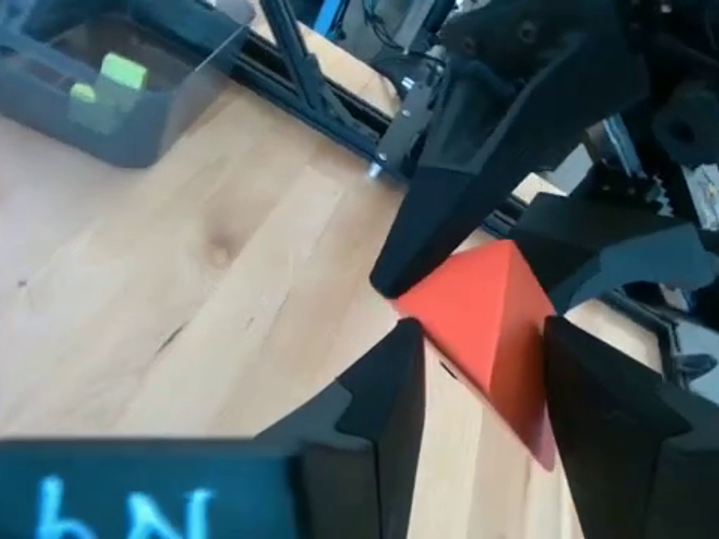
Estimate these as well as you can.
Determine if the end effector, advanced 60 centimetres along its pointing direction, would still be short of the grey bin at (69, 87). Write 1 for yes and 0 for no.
0
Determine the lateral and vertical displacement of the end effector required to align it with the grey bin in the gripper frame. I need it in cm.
24.9 centimetres to the left, then 5.6 centimetres up
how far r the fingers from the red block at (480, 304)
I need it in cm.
approx. 1.1 centimetres
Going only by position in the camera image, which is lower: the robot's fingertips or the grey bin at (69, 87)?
the robot's fingertips
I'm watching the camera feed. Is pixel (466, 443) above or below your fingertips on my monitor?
below
